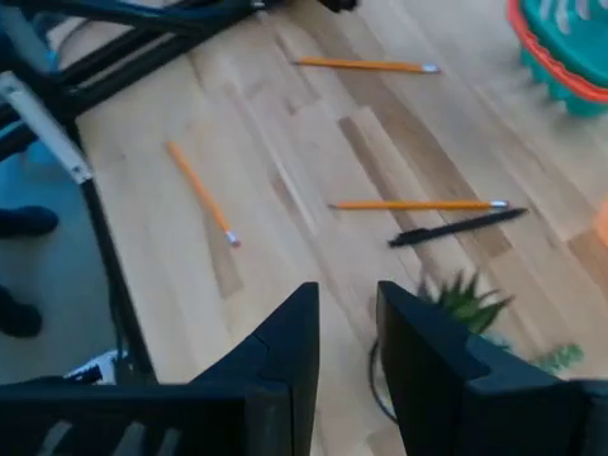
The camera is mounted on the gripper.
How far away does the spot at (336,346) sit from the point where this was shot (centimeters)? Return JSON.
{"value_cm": 41.6}
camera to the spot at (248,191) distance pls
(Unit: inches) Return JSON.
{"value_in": 19.7}
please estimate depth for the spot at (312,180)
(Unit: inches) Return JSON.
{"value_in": 19.1}
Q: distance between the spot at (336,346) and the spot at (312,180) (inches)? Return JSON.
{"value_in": 7.5}
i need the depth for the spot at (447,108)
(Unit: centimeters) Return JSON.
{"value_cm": 47.2}
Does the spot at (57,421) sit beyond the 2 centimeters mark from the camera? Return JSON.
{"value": true}
